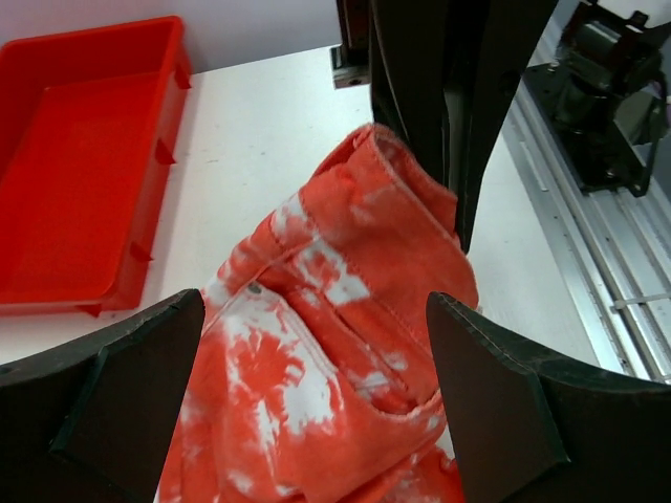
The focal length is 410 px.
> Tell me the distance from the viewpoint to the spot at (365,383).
It's about 0.205 meters away.
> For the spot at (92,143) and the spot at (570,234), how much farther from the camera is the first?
By about 0.164 meters.
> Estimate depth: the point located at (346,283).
That's 0.177 meters.
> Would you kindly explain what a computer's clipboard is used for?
It temporarily holds text, images or files that you have copied or cut so that you can paste them elsewhere.
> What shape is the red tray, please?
Rectangular with rounded corners
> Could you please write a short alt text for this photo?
A robot gripper holds up a piece of red and white patterned fabric over a white table, with a red tray nearby.
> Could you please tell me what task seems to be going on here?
Robot grippers seem to be picking up or handling a piece of fabric, perhaps to fold it or move it.
